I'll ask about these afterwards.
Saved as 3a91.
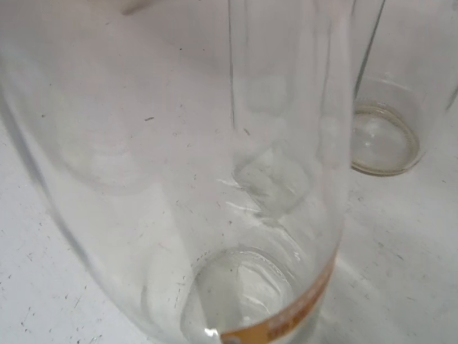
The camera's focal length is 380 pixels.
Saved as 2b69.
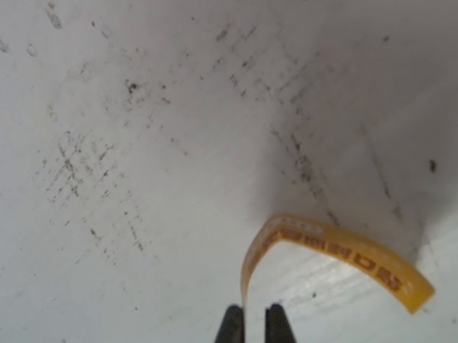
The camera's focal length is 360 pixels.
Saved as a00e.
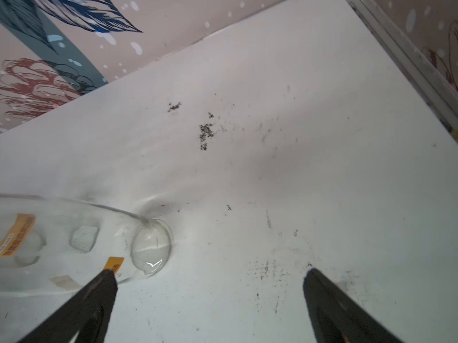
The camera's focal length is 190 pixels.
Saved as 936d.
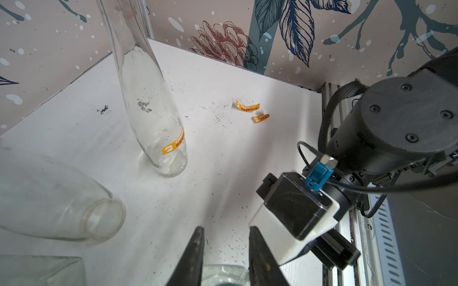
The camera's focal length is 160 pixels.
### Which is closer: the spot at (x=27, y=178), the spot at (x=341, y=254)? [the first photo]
spot at (x=341, y=254)

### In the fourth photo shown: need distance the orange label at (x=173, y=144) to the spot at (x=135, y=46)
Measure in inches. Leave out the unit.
5.4

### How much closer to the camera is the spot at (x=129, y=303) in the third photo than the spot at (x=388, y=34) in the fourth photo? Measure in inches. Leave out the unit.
7.2

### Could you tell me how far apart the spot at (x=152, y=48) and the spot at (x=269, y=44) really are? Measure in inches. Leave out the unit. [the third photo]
10.3

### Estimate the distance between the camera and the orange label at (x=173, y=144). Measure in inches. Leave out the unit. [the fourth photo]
10.3

